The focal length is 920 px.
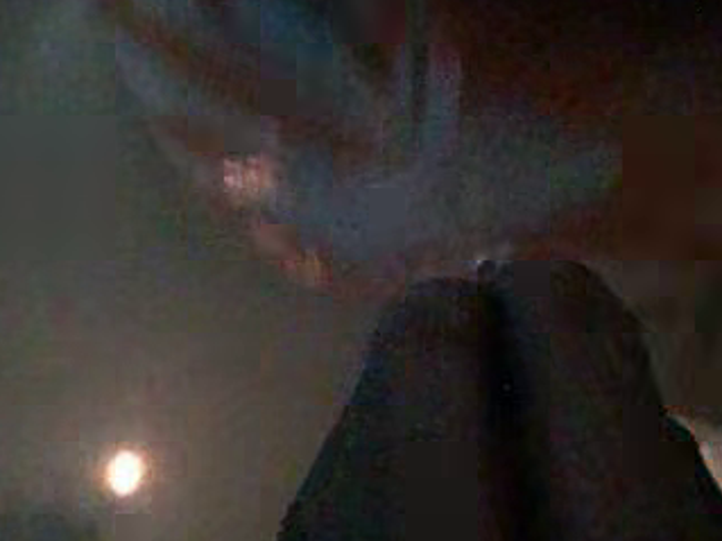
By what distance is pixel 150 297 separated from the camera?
0.542 ft

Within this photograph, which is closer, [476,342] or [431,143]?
[476,342]

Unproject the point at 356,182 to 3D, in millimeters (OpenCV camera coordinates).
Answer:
(-1, -17, 173)

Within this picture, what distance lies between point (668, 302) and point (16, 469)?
0.11m

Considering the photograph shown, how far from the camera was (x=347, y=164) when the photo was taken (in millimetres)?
175

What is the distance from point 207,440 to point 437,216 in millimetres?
57

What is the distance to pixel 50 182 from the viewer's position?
0.17 m

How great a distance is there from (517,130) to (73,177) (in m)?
0.09

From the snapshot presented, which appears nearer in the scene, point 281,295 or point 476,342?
point 476,342

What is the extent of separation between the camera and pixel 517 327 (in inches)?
3.12

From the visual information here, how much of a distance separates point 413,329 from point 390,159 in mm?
100

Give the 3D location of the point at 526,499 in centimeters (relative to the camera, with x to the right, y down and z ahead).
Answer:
(1.2, 1.6, 6.5)

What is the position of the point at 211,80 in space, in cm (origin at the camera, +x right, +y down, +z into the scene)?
(-3.0, -3.8, 18.4)

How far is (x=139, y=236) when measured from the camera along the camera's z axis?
170mm

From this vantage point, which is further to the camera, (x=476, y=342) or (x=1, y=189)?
(x=1, y=189)

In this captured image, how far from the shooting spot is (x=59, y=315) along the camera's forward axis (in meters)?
0.16

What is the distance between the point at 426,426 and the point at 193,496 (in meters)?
0.09

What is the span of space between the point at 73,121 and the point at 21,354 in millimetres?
48

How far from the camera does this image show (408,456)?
65mm

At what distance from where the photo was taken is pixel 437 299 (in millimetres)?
83

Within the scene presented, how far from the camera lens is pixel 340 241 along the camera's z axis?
16.8cm
